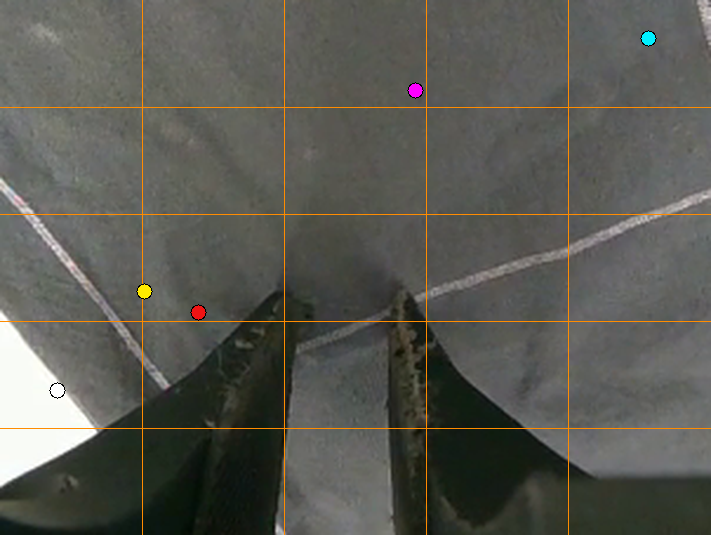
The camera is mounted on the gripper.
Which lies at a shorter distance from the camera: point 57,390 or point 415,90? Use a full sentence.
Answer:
Depth-wise, of point 57,390 and point 415,90, the nearer is point 415,90.
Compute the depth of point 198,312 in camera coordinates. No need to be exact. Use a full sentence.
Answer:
In camera coordinates, point 198,312 has a depth of 15 centimetres.
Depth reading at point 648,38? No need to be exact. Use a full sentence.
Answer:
The photo places point 648,38 at a depth of 13 centimetres.
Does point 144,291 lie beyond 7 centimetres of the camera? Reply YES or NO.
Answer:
YES
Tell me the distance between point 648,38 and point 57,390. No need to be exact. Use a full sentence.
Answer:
As the crow flies, point 648,38 to point 57,390 is 11 centimetres.
